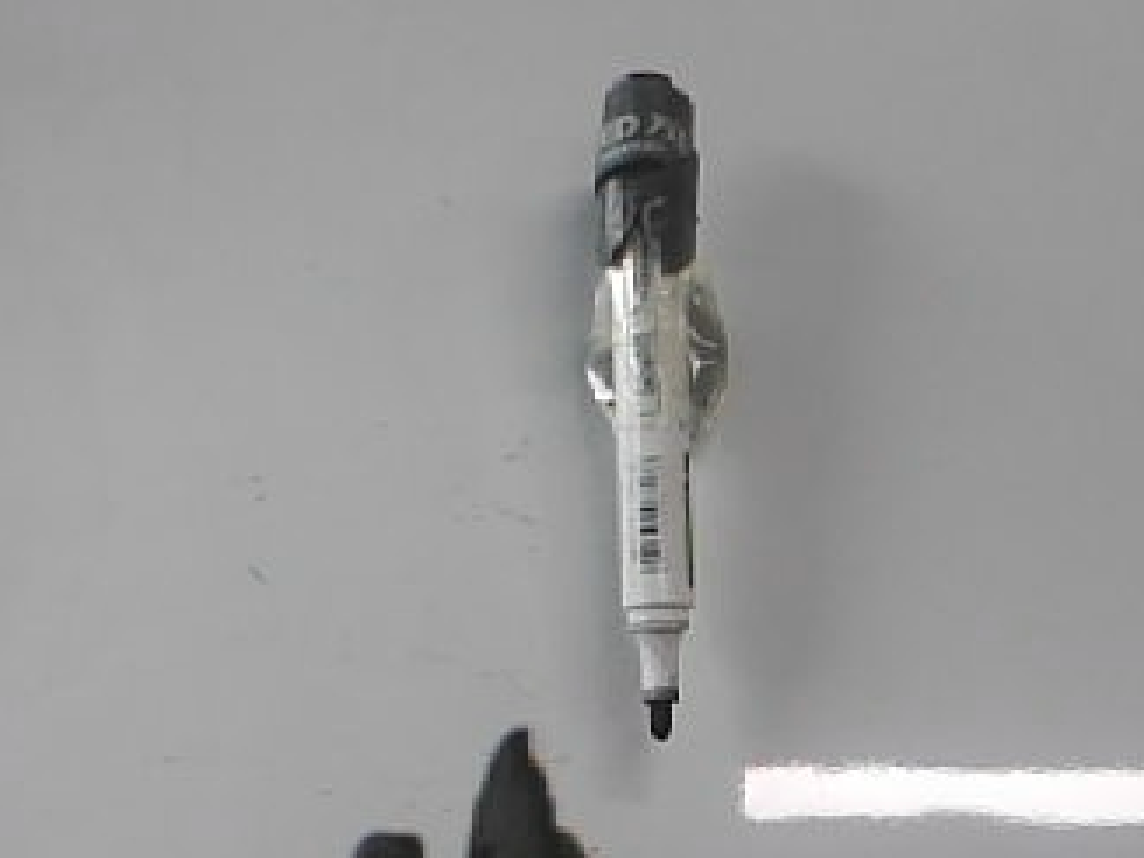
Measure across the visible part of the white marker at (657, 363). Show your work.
Physical size ≈ 13.0 cm
Opposite edges: (657, 75), (657, 737)
Apparent size = 737 - 75 = 662 px
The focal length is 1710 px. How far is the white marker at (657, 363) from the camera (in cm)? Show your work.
Distance from the camera = focal length × physical size / apparent size = 1710 × 13.0 / 662 = 33.6 cm
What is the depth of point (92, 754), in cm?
36.5
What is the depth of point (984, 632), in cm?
35.5
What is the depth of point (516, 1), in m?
0.392
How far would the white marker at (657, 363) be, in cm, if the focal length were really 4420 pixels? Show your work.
Distance from the camera = focal length × physical size / apparent size = 4420 × 13.0 / 662 = 86.8 cm
